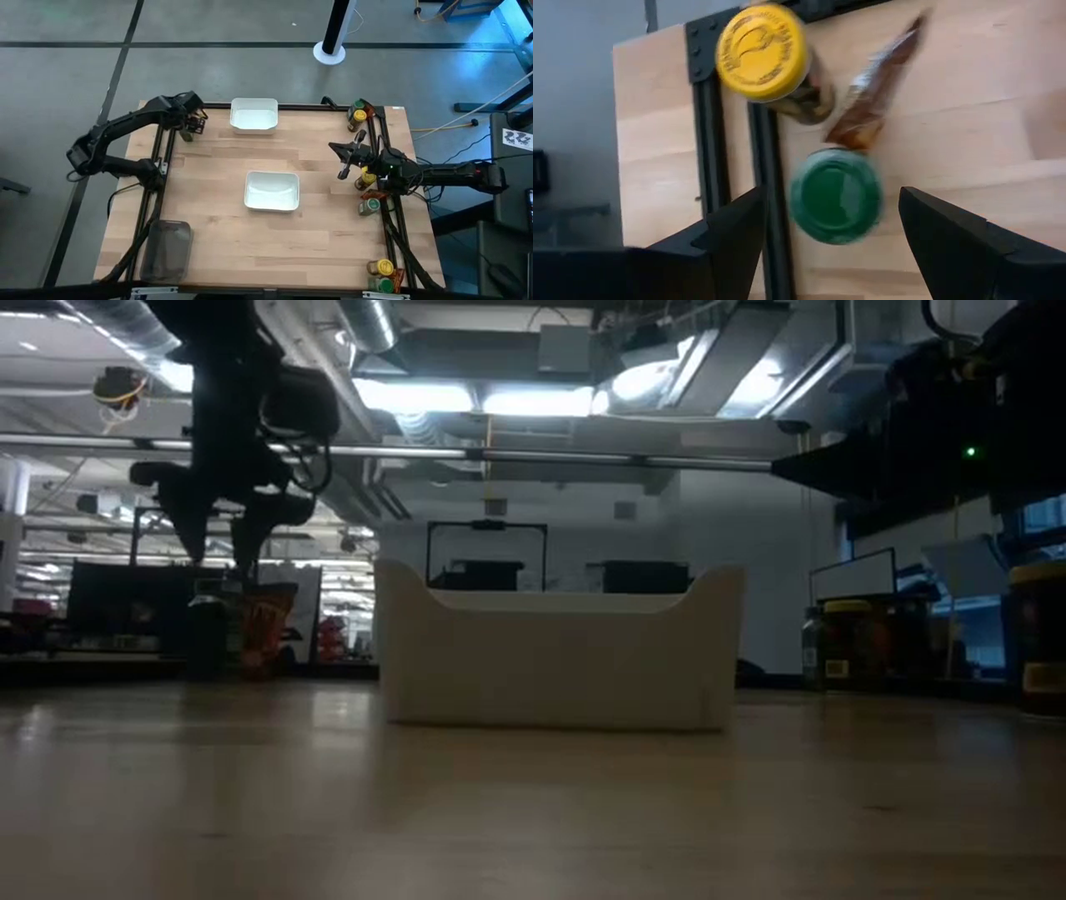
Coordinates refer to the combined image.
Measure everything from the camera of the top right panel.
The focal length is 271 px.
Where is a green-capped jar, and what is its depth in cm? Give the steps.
Pixel: (834, 194)
Opposite edges: (835, 147), (835, 244)
Span in pixels = 244 - 147 = 97 px
Real span ~ 4.5 cm
Depth = focal length * real span / span in pixels = 271 * 4.5 / 97 = 12.6 cm
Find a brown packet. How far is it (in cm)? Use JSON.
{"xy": [878, 83], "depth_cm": 12.7}
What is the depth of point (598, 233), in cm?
144.4
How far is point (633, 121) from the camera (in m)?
0.300
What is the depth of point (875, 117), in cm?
13.3
